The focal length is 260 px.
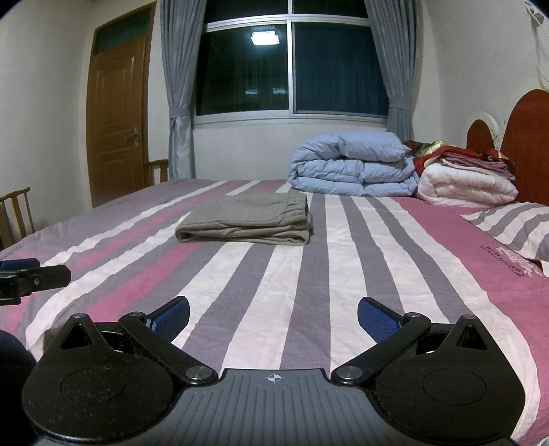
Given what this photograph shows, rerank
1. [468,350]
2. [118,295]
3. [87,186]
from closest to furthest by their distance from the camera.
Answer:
[468,350] < [118,295] < [87,186]

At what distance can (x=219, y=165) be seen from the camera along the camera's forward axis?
1.968 m

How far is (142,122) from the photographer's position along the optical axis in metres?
1.857

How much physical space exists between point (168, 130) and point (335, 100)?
1.389 meters

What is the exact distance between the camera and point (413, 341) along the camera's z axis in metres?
0.067

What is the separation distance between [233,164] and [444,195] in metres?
1.538

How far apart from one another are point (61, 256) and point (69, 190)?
85.97 inches

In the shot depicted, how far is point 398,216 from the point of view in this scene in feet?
2.278

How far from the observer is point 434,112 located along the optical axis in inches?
63.04

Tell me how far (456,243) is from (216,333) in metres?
0.561

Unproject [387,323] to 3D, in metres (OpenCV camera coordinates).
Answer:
(0.047, 0.036, 0.095)

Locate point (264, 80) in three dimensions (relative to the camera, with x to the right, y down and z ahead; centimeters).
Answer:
(-8.9, -126.8, 178.0)

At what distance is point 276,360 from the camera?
8.88 inches

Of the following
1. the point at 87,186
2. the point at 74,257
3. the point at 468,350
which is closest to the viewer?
the point at 468,350

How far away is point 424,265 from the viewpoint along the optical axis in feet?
1.315

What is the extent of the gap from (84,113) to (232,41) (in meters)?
1.661

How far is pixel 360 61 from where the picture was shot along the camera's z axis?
5.327 ft

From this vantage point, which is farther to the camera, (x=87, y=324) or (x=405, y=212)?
(x=405, y=212)

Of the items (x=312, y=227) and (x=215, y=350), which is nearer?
(x=215, y=350)

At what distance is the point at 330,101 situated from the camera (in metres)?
1.772

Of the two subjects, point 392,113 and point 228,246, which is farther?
point 392,113

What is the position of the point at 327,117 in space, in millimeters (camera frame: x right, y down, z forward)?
(404, -933, 1789)

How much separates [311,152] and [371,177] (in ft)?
0.877
